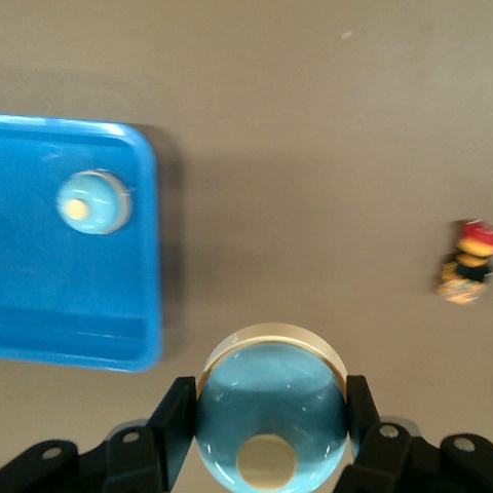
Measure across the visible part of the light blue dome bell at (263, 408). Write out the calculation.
Actual span ≈ 5.4 cm
Endpoints: (197, 408), (344, 408)
Apparent span = 344 − 197 = 147 px
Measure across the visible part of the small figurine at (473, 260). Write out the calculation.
Actual span ≈ 8.0 cm
Endpoints: (454, 302), (489, 226)
Apparent span = √((489 − 454)² + (302 − 226)²) = 84 px
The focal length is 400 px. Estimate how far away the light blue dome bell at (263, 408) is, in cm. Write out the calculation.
Distance = focal length × actual span / apparent span = 400 × 5.4 / 147 = 14.7 cm
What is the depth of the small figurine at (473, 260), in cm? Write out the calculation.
Distance = focal length × actual span / apparent span = 400 × 8.0 / 84 = 38.1 cm
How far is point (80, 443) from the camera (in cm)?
51.0
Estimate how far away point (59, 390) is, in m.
0.49
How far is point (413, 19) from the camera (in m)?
0.34
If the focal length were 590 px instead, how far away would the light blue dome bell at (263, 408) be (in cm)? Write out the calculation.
Distance = focal length × actual span / apparent span = 590 × 5.4 / 147 = 21.7 cm
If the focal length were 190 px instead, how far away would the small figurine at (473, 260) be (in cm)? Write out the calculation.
Distance = focal length × actual span / apparent span = 190 × 8.0 / 84 = 18.1 cm
